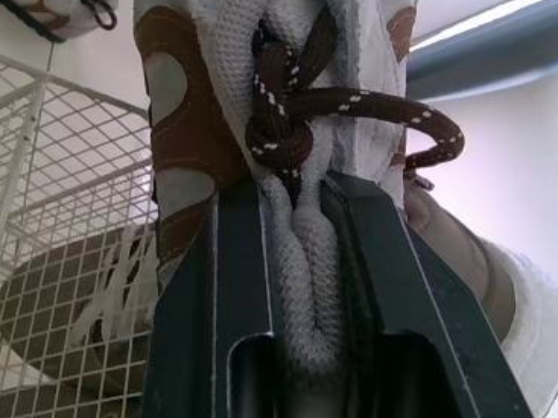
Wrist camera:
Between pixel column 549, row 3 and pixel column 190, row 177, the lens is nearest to pixel column 190, row 177.
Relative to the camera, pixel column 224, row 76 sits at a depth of 8.2 cm.
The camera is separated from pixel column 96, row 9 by 45.3 cm.
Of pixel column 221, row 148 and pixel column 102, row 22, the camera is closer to pixel column 221, row 148.
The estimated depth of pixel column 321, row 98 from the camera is 8.2 cm.
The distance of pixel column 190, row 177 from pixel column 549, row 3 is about 105.1 cm.
